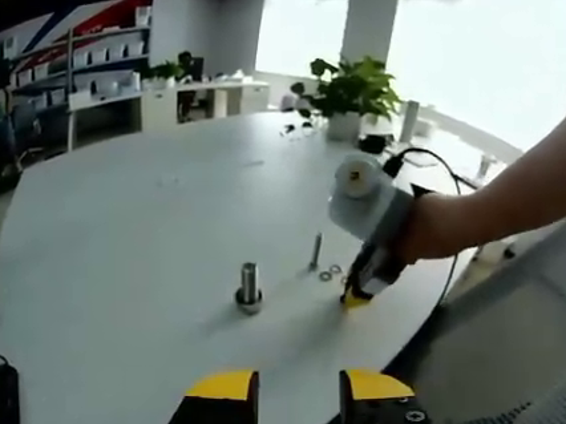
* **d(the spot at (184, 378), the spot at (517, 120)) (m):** 2.85
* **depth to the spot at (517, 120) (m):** 1.77
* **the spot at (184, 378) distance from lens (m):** 0.24
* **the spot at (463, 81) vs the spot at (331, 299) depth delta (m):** 1.68
